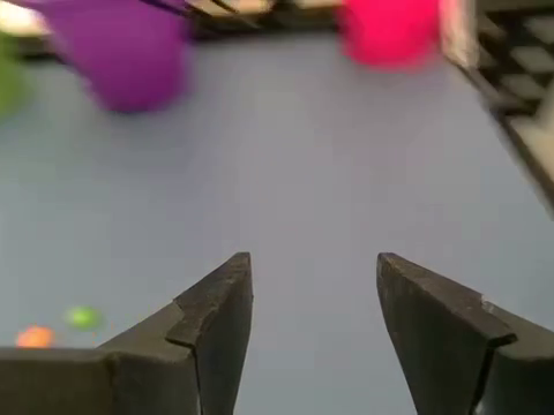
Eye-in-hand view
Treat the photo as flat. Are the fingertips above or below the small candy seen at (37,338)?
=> above
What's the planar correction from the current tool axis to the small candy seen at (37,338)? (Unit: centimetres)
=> left 16.9 centimeters, down 10.6 centimeters
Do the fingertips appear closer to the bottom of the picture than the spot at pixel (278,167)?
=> yes
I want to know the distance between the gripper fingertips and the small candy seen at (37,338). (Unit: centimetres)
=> 22.4 centimeters
